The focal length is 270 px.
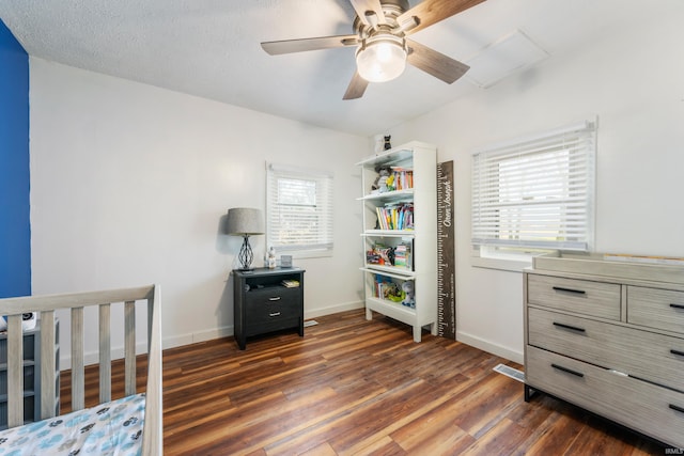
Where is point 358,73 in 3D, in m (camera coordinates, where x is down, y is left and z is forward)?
(-0.97, -0.10, 1.70)

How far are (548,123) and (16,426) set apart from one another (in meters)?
3.59

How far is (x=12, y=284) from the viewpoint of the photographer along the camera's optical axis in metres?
1.83

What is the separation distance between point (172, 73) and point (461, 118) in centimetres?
273

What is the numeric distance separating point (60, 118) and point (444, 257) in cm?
369

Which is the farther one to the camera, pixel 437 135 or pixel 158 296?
pixel 437 135

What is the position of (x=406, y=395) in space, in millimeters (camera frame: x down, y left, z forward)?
(1174, -452, 1900)

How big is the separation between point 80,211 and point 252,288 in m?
1.59

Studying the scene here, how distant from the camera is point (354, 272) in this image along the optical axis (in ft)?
12.8

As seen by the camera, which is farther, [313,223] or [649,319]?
[313,223]

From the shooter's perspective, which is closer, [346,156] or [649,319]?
[649,319]

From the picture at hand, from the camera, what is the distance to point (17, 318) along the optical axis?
3.87 ft

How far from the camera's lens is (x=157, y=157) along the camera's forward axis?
8.55 feet

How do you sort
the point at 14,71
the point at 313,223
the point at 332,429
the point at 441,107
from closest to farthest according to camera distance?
the point at 332,429 < the point at 14,71 < the point at 441,107 < the point at 313,223

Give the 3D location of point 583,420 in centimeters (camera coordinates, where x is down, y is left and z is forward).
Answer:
(116, -145, 164)

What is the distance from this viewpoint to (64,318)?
7.52ft

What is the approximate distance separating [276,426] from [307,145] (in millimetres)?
2914

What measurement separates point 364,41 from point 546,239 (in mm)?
2017

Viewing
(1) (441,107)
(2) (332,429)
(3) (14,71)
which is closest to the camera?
(2) (332,429)

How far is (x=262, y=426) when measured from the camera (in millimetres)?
1617

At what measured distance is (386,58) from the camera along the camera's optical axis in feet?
4.77

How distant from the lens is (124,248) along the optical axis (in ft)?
8.07

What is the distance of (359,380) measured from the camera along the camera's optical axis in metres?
2.09
